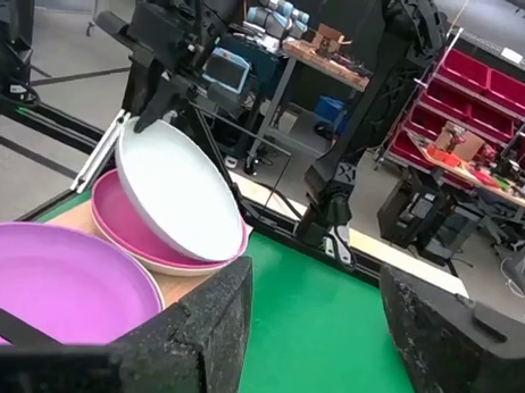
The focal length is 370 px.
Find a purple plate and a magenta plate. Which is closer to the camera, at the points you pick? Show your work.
Purple plate: at (42, 268), depth ≈ 33.3 cm
Magenta plate: at (121, 222), depth ≈ 43.1 cm
Depths: 33.3 < 43.1
Closer to the camera: purple plate
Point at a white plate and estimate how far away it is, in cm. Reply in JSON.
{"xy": [174, 183], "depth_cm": 48.7}
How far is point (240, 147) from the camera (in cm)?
282.3
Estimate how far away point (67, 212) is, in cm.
43.1
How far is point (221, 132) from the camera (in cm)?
277.3
